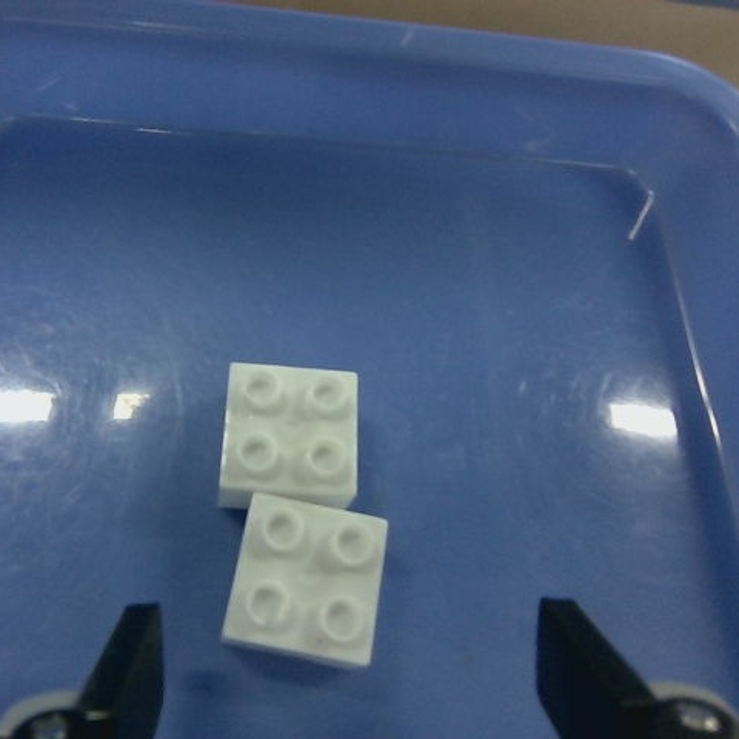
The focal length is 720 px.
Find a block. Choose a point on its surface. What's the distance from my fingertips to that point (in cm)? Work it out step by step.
Where the fingertips would meet: pixel (346, 627), depth ≈ 16.0 cm
Block: pixel (310, 568), depth ≈ 16.0 cm
Ahead = object depth - fingertip depth = 16.0 - 16.0 = 0.0 cm
Right of the fingertips ≈ -0.8 cm
Down from the fingertips ≈ -1.3 cm
Total distance = √(ahead² + right² + down²) = √(0.0² + (-0.8)² + (-1.3)²) = 1.5 cm
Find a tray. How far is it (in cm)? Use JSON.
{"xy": [86, 203], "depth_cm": 21.6}
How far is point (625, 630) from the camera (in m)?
0.182
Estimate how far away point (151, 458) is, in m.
0.186
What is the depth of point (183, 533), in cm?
17.9
